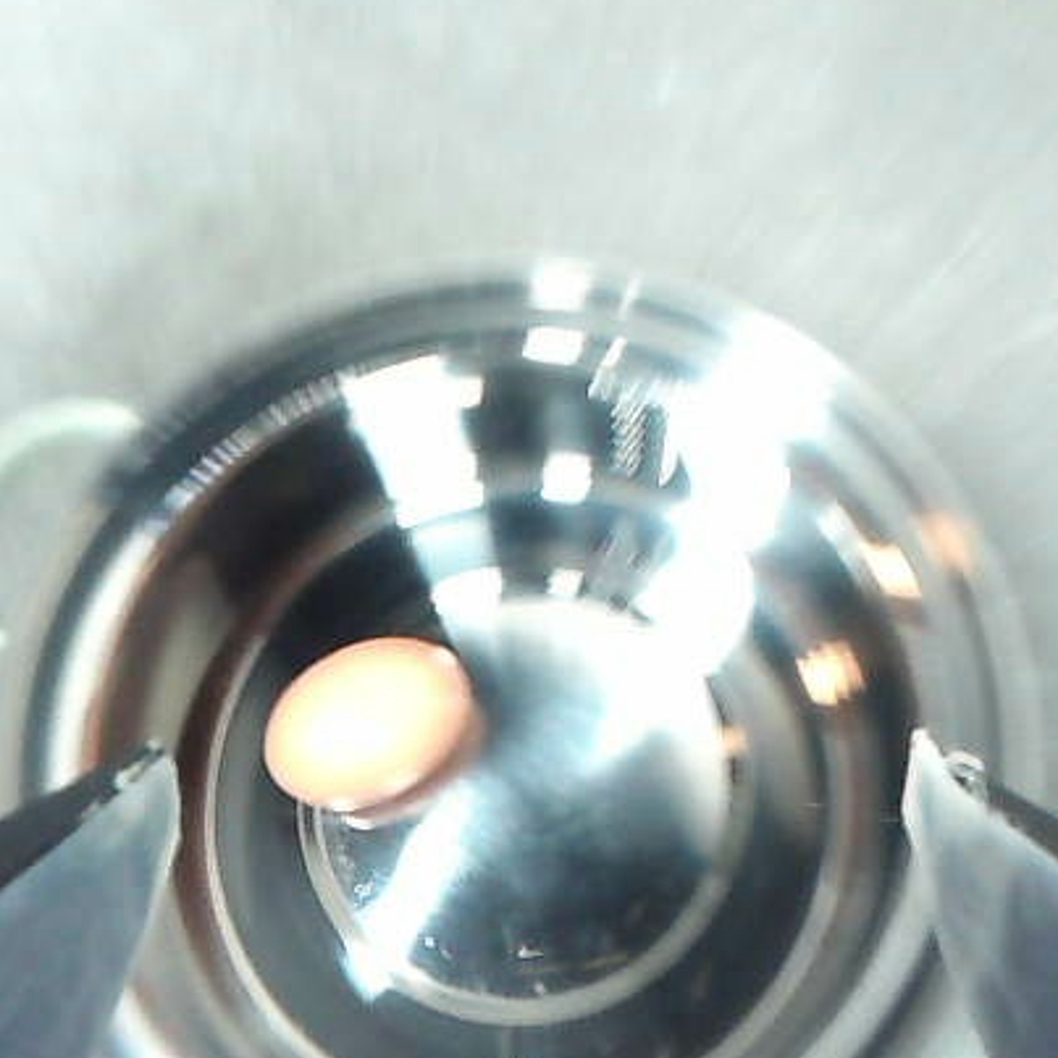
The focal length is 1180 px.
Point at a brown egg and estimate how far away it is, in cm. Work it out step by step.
Location: (376, 720)
Endpoints: (270, 773), (465, 675)
Size in the image = √((465 − 270)² + (773 − 675)²) = 218 px
Physical size ≈ 6.0 cm
Depth = focal length × physical size ÷ size in the image = 1180 × 6.0 ÷ 218 = 32.5 cm
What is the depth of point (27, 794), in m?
0.275
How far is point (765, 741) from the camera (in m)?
0.351
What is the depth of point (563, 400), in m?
0.308
